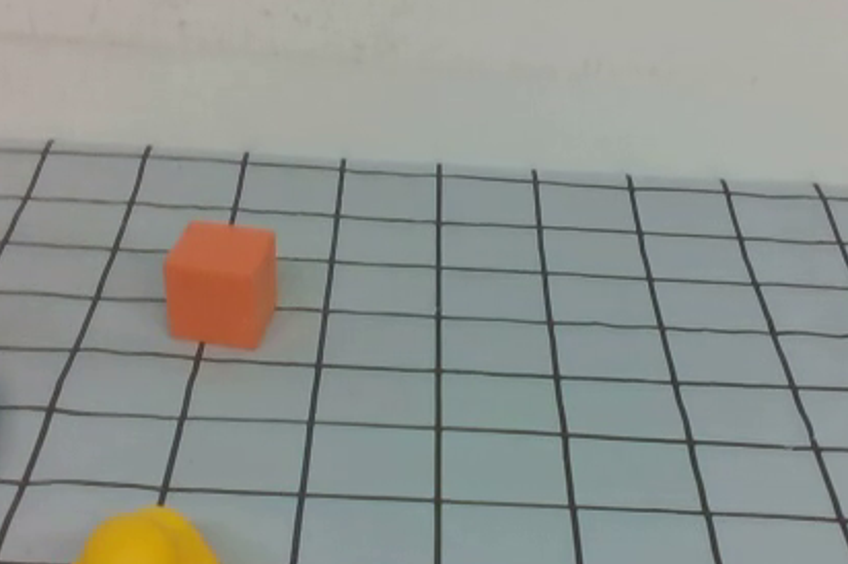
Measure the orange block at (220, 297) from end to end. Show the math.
True size ~ 4.9 cm
Edge pixels: (220, 225), (220, 344)
Size in pixels = 344 - 225 = 119 px
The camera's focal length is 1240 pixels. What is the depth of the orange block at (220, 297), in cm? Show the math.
Distance from the camera = focal length * true size / size in pixels = 1240 * 4.9 / 119 = 51.1 cm
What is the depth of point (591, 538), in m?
0.44
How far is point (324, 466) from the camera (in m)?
0.46
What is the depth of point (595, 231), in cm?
60.9
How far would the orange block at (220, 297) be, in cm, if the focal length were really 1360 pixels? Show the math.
Distance from the camera = focal length * true size / size in pixels = 1360 * 4.9 / 119 = 56.0 cm
